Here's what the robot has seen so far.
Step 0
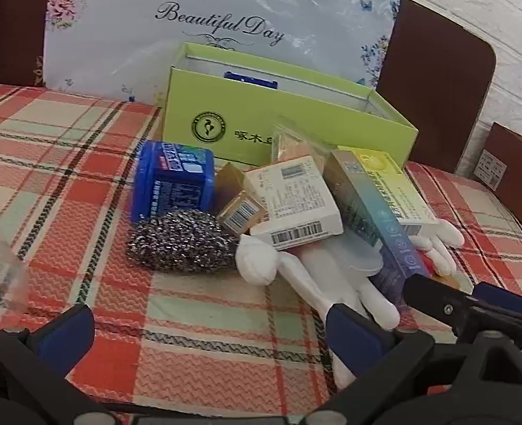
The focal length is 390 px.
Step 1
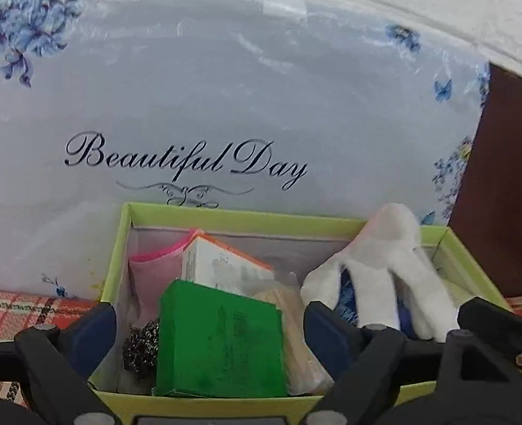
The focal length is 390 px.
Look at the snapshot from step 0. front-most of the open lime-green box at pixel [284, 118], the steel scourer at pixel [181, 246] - the steel scourer
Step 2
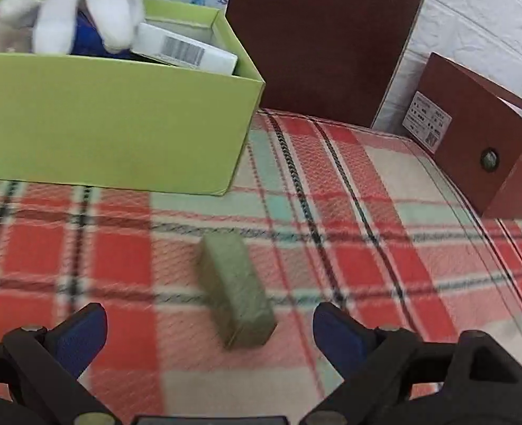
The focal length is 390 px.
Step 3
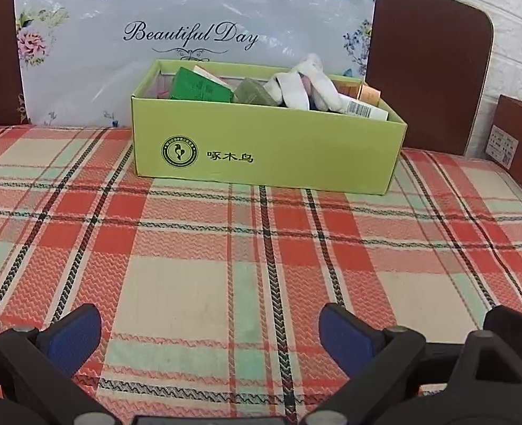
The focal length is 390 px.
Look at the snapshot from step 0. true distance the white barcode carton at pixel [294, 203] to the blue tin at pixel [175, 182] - 0.091 m
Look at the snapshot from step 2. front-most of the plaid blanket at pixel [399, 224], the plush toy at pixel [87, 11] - the plush toy
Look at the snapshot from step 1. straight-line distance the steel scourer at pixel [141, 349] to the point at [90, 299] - 0.127 m
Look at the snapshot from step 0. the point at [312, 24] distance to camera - 0.491 m
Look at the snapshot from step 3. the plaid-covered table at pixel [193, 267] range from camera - 0.299 m
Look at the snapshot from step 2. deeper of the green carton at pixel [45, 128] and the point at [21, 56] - the green carton at pixel [45, 128]
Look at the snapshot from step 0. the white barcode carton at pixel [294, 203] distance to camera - 0.300 m
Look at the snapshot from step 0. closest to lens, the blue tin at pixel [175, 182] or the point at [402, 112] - the blue tin at pixel [175, 182]
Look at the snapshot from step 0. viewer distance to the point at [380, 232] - 0.267 m
